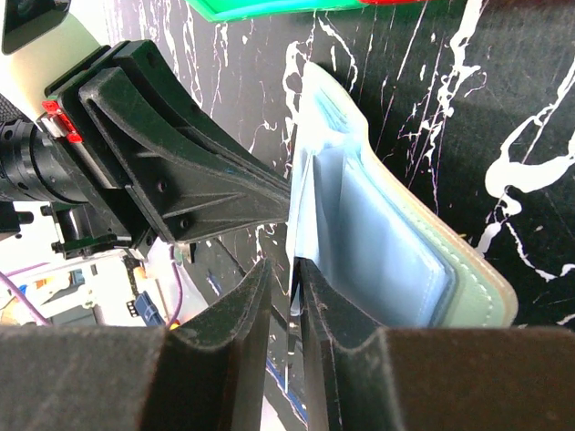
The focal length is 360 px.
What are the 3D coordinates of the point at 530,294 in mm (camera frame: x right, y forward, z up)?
(83, 121, -27)

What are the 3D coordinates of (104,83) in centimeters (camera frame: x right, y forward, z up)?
(-7.7, 15.0, 5.5)

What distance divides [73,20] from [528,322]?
0.23 metres

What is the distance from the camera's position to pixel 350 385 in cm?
4.6

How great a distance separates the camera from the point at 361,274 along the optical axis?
0.13 m

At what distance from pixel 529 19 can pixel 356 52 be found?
7.1 centimetres

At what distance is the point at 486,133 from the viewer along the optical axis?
12.0 centimetres

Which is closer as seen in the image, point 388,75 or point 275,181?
point 388,75

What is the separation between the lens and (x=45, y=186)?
19.5 cm

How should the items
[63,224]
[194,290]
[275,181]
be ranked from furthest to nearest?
[194,290], [63,224], [275,181]

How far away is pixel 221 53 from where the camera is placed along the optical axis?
10.57 inches

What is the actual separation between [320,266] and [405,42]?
0.307 feet

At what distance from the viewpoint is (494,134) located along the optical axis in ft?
0.39

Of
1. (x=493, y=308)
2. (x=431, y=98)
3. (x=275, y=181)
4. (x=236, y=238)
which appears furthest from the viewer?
(x=236, y=238)

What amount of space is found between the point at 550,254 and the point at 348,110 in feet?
0.29

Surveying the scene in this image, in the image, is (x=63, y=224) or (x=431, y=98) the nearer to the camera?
(x=431, y=98)

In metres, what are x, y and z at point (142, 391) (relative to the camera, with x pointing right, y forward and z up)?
(-0.012, 0.030, -0.015)

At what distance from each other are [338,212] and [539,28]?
3.28 inches

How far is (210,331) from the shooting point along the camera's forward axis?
0.244 feet

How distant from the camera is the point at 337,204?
0.14m

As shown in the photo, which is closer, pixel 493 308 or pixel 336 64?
pixel 493 308

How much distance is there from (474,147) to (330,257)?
67mm

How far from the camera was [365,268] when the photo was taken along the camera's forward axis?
0.13m
